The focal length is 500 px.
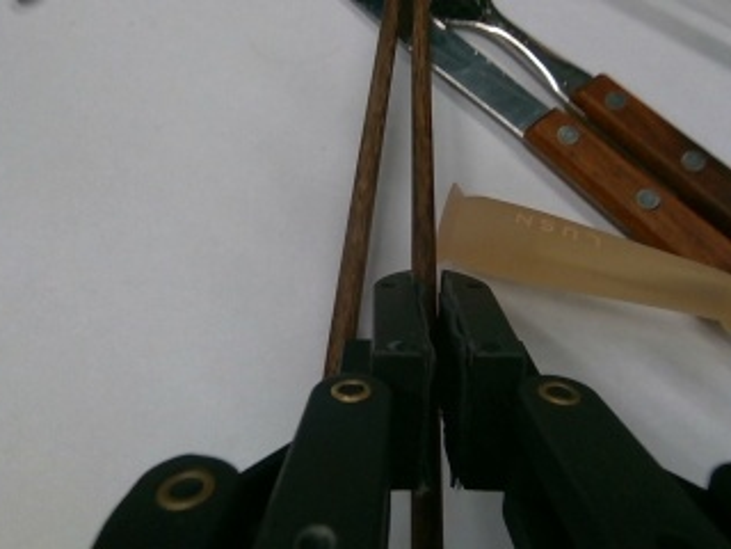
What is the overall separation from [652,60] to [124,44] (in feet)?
0.57

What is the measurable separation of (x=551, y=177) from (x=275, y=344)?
9.0 centimetres

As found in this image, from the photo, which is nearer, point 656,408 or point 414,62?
point 656,408

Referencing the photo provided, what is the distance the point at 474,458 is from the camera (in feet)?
0.24

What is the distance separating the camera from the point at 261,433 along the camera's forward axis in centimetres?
12.0

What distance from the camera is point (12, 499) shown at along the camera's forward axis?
11.8 centimetres

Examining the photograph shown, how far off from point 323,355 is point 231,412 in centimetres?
2.6

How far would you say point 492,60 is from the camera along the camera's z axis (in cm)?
15.7

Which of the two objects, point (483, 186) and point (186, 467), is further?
point (483, 186)

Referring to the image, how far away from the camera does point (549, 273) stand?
9.5cm

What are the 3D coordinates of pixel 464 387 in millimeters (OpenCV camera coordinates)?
(15, 17, 74)

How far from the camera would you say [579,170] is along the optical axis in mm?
133

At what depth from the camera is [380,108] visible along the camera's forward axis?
149 millimetres

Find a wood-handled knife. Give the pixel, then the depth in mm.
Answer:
(579, 147), 134 mm

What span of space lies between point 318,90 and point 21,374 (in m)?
0.12

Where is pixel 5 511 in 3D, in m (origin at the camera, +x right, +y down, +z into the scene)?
(-0.084, 0.055, 0.117)

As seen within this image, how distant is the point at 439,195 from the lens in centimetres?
14.1

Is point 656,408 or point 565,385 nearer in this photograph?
point 565,385
